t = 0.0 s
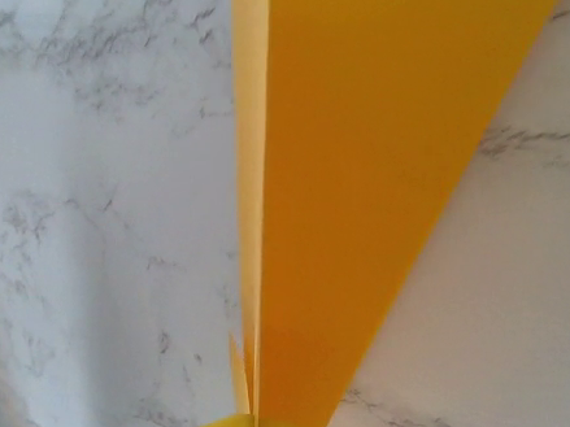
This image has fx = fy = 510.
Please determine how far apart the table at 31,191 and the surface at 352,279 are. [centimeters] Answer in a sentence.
I'd say 24.3cm.

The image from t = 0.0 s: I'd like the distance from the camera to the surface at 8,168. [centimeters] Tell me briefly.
Roughly 32.9cm from the viewpoint.

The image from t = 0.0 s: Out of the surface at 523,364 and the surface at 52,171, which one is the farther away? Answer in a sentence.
The surface at 52,171, it's more distant.

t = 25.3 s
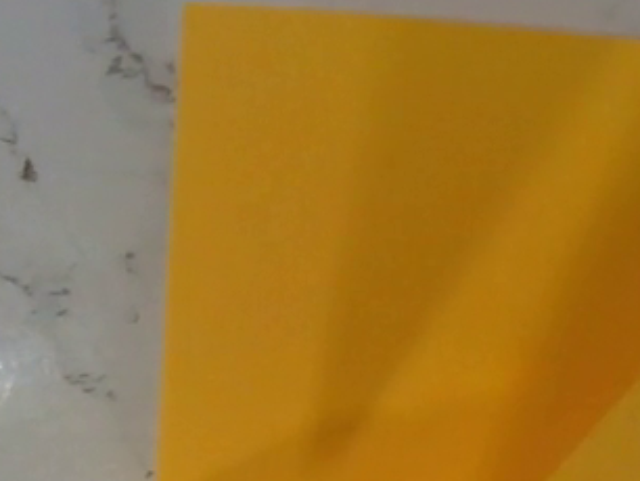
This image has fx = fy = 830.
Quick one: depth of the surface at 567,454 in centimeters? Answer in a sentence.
The surface at 567,454 sits about 9.7cm away.

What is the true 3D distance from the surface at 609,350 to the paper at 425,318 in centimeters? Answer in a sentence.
The distance is about 2.3cm.

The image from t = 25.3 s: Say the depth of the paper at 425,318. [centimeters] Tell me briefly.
Roughly 10.2cm.

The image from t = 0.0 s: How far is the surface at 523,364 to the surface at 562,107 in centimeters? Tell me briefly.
Best guess: 5.7cm.

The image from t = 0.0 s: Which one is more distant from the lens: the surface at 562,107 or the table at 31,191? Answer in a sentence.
The table at 31,191, it's more distant.

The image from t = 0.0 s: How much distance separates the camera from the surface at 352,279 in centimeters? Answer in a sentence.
It's roughly 14.2cm from the lens.

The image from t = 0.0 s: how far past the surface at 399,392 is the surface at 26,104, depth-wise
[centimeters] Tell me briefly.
About 14.6cm further away.

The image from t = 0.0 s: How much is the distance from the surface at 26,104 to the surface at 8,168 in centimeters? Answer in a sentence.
It comes to 6.3cm.

